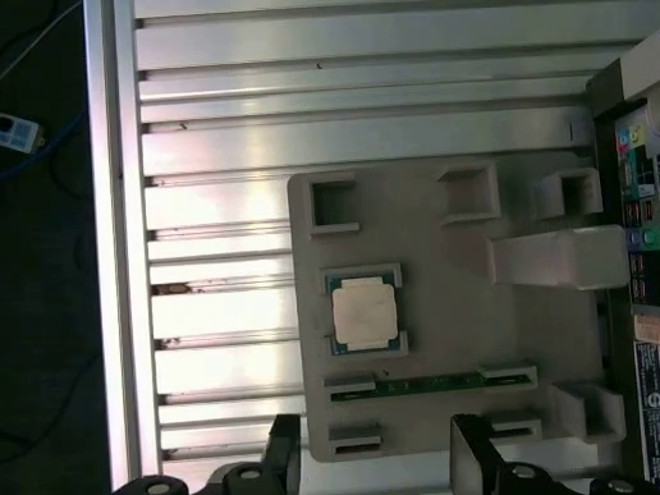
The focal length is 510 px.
**Report the depth value at the cpu located at x=367, y=314.**
349 mm.

**How far do you reckon the desk located at x=324, y=54 is from the tray located at x=450, y=259?**
178 mm.

**The desk located at x=324, y=54 vs the spot at pixel x=77, y=91: is the first one nearer the camera? (Y/N)**
Y.

**I'm wondering how far the spot at pixel x=13, y=206 is from the spot at pixel x=335, y=88.**
1098 mm.

**I'd like to know the distance between the spot at pixel x=612, y=349 and the cpu located at x=367, y=314.**
179 mm.

**Answer this for the image: the tray located at x=450, y=259 closer to the camera than the spot at pixel x=13, y=206? (Y/N)**
Y.

